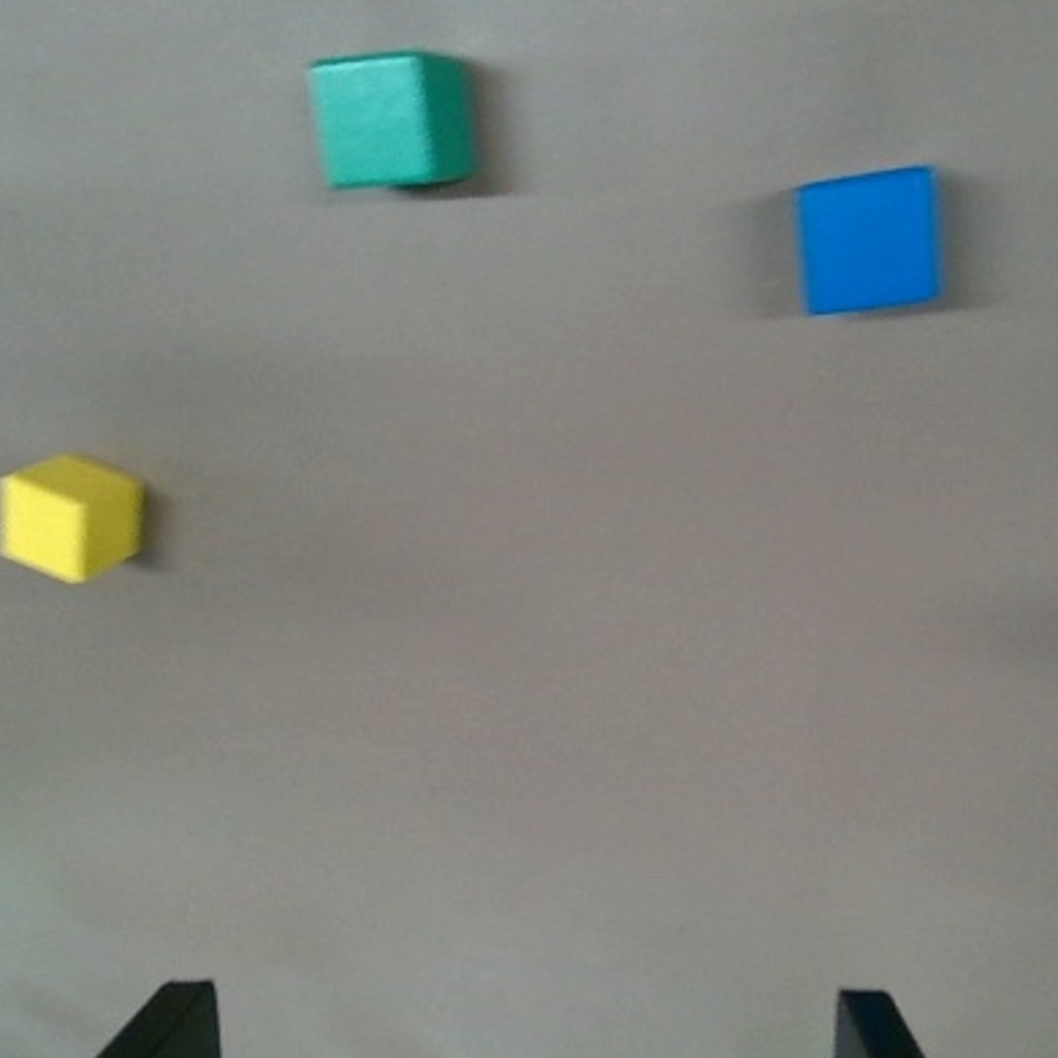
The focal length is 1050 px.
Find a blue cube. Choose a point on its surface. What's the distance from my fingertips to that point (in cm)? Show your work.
Where the fingertips would meet: at (540, 1013), depth: about 16.4 cm
Blue cube: at (869, 226), depth: about 40.3 cm
Ahead = object depth - fingertip depth = 40.3 - 16.4 = 23.9 cm
Right of the fingertips: about 11.1 cm
Down from the fingertips: about -21.6 cm
Distance = sqrt(ahead^2 + right^2 + down^2) = sqrt(23.9^2 + 11.1^2 + (-21.6)^2) = 34.1 cm
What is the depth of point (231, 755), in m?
0.668
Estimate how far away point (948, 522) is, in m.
0.489
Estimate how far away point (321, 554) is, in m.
0.587
